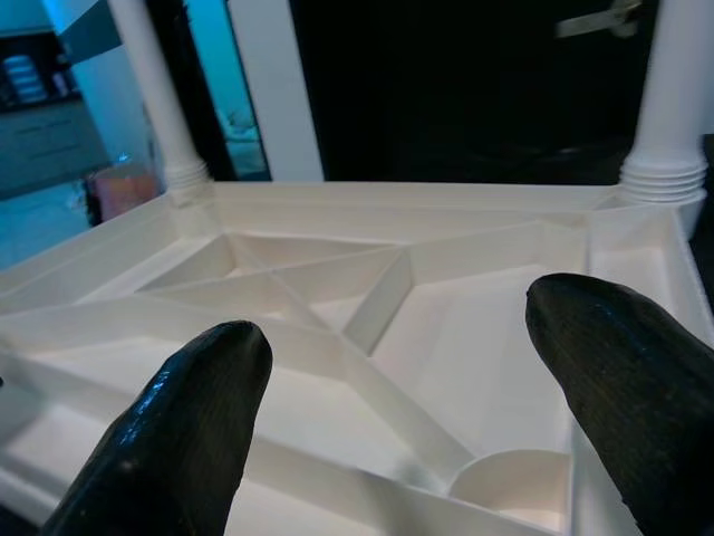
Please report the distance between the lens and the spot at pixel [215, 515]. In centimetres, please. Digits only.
7.1
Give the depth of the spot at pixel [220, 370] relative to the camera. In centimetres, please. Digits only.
8.0
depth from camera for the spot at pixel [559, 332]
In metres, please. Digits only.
0.088
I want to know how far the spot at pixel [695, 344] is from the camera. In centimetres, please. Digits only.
6.7
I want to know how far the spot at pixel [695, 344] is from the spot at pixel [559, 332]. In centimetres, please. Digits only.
2.4
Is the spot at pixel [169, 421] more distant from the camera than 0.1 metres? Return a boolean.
False
